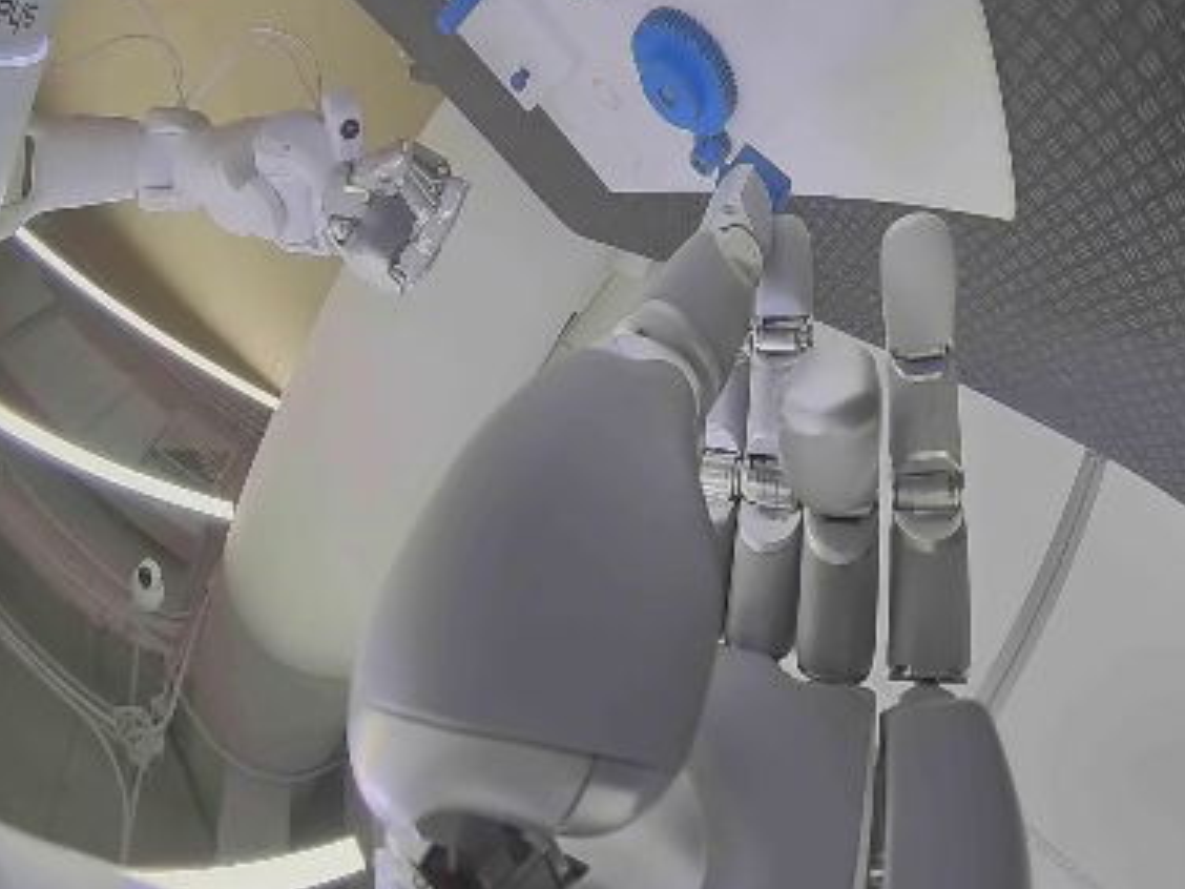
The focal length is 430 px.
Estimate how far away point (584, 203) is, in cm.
54.1
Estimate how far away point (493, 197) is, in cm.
135.0
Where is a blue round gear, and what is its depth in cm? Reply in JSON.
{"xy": [688, 80], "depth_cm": 18.1}
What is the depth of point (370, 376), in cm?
124.0
